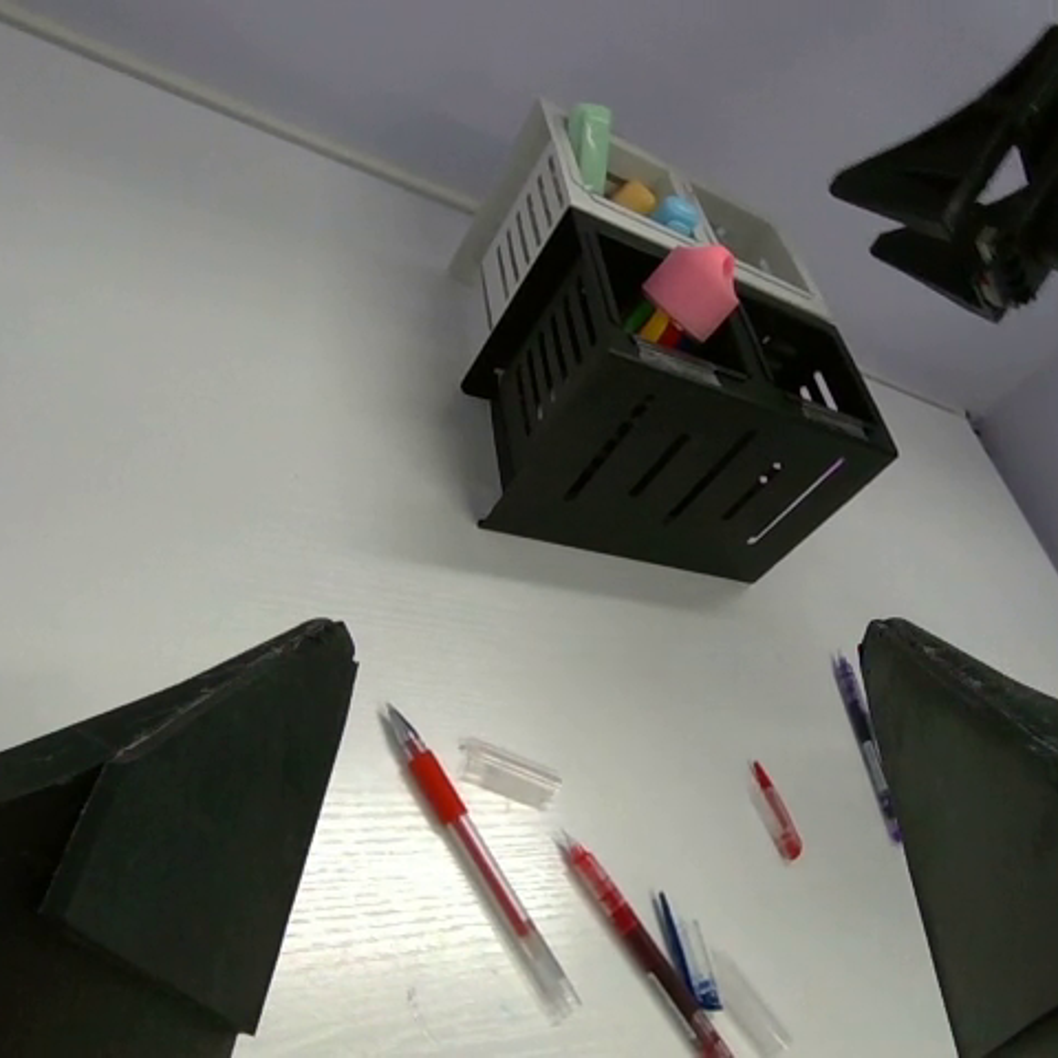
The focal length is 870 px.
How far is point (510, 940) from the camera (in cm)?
32.0
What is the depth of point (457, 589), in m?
0.407
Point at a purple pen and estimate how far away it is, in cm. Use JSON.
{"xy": [840, 671], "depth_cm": 53.4}
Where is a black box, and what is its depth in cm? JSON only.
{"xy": [699, 461], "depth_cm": 43.1}
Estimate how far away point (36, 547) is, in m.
0.309
